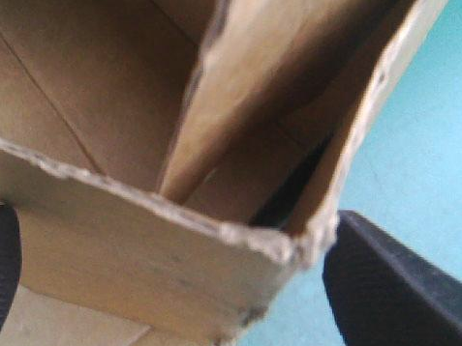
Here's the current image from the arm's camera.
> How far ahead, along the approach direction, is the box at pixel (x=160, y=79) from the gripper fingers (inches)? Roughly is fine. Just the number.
7
